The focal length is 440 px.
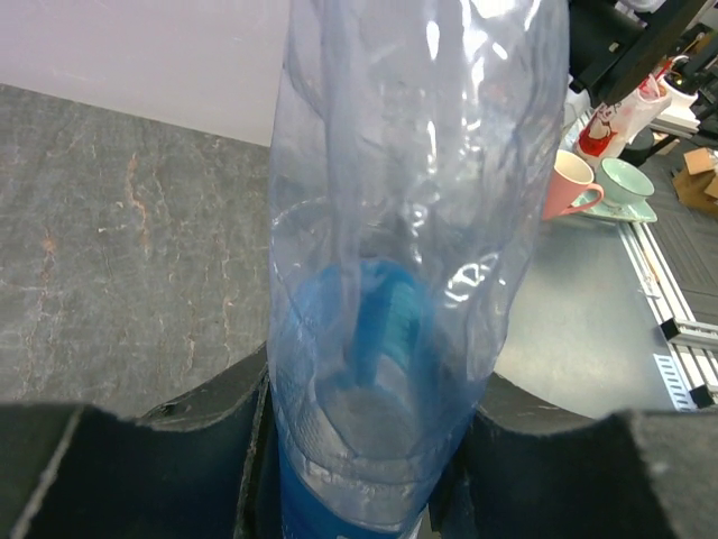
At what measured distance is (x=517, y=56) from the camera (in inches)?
2.57

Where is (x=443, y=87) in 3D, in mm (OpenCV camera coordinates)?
(12, -28, 66)

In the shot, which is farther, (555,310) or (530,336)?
(555,310)

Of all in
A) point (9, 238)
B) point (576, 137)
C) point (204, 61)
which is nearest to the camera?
point (9, 238)

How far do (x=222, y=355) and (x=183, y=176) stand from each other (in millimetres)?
285

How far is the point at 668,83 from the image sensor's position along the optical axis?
1172 mm

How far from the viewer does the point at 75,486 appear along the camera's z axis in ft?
0.120

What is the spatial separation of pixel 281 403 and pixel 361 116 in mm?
54

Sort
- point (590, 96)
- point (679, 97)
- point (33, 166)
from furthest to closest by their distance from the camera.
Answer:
point (679, 97)
point (33, 166)
point (590, 96)

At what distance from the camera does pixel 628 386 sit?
612 millimetres

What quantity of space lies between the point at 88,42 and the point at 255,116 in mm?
251

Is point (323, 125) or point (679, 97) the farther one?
point (679, 97)

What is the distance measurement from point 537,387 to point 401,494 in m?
0.547

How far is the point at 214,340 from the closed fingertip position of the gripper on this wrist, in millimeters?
386

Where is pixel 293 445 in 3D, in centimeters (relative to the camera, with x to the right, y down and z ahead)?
(-1.3, 3.2, 8.1)

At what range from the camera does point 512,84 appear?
2.61 inches

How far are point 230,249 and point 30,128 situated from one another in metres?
0.335

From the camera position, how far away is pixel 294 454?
81 millimetres

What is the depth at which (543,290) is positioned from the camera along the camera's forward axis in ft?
2.235

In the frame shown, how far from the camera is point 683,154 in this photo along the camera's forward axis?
2775 millimetres

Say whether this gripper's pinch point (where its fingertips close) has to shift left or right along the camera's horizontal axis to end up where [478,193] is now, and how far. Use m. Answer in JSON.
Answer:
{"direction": "right", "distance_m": 0.019}

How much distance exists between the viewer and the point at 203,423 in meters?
0.063

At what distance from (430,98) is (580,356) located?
64.4cm

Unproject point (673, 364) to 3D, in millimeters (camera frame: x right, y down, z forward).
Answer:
(470, 142, 663)

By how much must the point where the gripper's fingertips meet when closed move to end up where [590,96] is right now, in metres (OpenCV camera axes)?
(0.202, -0.174, 0.238)

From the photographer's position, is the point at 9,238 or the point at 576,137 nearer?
the point at 9,238

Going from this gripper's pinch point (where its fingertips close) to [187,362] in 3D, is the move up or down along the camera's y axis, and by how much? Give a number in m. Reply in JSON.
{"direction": "down", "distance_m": 0.079}
